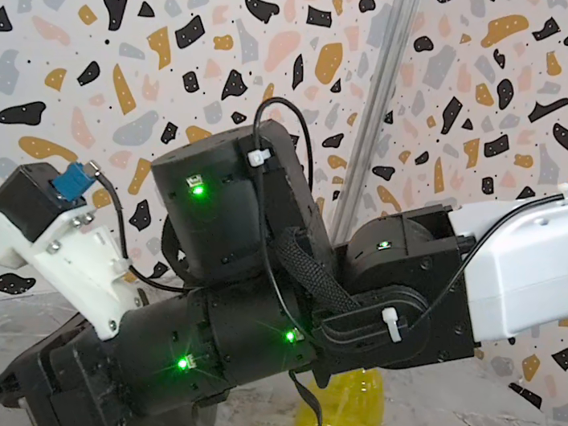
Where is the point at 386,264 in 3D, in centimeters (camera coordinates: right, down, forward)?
(5.2, 2.5, 25.8)

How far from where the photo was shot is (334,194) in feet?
3.329

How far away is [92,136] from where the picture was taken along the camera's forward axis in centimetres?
68.9

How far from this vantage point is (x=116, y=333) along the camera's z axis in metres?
0.286

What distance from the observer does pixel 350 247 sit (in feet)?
0.964

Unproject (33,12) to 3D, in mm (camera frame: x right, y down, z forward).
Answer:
(-250, -188, 603)

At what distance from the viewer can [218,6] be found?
726 millimetres

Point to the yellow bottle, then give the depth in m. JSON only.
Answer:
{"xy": [337, 420], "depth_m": 0.511}

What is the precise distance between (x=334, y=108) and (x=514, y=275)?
2.342 ft

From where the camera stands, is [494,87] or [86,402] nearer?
[86,402]

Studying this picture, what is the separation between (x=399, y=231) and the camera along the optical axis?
283mm

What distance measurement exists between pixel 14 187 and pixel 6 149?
399 mm

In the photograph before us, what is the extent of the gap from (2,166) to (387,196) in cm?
60.5

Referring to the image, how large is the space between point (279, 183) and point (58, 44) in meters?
0.475

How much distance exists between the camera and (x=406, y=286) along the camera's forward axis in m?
0.252

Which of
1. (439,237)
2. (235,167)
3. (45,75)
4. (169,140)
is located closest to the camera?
(235,167)

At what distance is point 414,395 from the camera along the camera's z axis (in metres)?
0.685

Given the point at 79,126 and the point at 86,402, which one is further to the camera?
the point at 79,126
